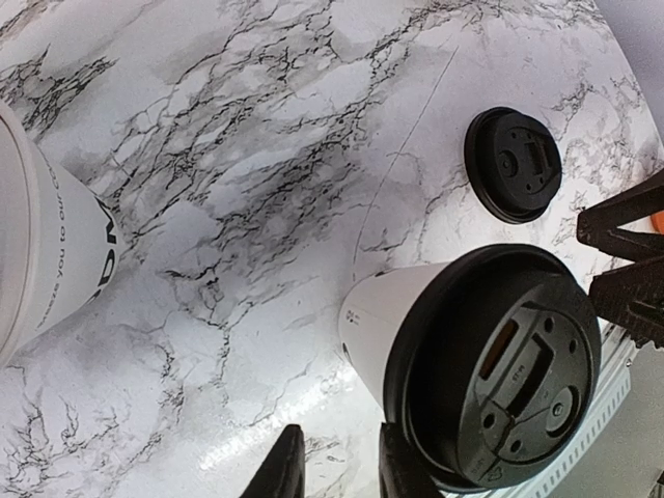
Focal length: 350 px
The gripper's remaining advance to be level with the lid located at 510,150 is 6 in.
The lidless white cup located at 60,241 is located 4 in from the end effector's fingertips.
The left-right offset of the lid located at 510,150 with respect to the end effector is 5 in to the right.
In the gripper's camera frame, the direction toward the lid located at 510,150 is up.
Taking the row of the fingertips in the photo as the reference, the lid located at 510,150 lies above it.
